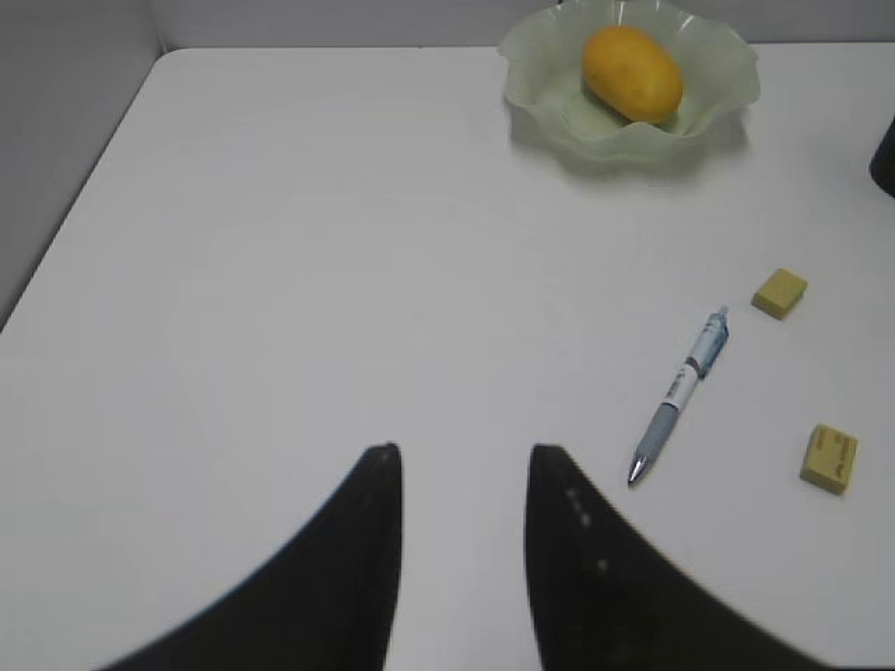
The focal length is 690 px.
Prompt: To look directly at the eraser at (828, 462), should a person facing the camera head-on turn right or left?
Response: left

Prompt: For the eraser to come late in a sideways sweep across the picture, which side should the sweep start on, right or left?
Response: left

